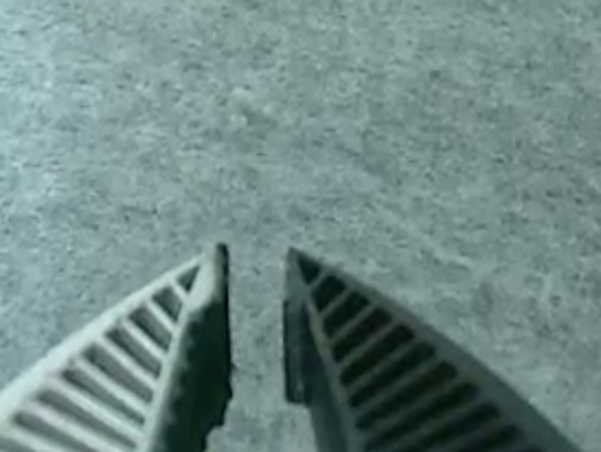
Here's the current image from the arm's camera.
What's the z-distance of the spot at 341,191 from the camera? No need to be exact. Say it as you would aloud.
ten inches
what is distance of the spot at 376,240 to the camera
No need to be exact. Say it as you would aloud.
ten inches
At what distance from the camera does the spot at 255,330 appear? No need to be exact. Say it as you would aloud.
nine inches
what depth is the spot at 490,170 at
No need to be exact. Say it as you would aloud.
eleven inches
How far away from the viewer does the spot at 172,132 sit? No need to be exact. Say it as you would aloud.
ten inches
